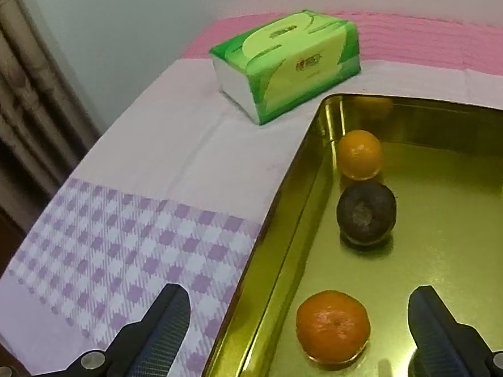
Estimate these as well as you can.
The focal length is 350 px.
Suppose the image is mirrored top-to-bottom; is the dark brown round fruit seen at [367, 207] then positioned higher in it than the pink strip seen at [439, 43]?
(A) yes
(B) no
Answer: A
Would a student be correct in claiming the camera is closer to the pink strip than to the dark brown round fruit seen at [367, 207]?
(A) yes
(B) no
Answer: B
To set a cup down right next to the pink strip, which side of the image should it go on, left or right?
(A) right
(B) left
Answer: A
